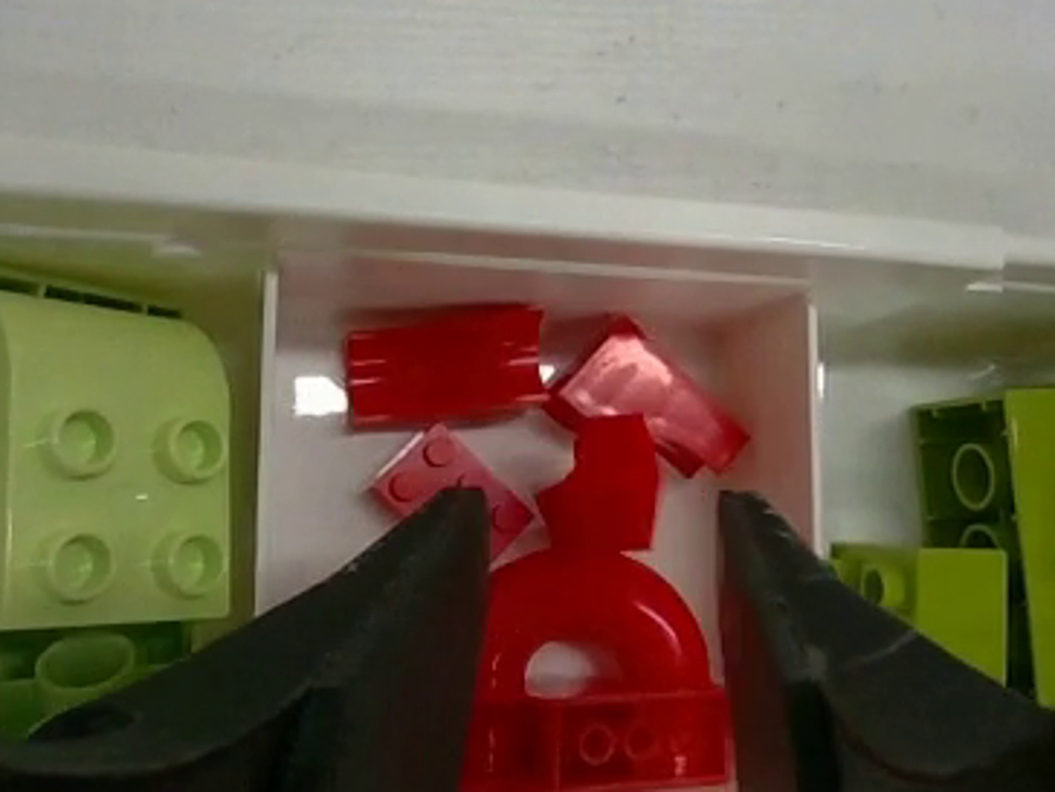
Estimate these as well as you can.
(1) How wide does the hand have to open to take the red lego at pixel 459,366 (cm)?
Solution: 1.8 centimeters.
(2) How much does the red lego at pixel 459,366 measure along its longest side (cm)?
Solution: 3.3 centimeters.
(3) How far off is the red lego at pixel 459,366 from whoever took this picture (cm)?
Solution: 19.3 centimeters.
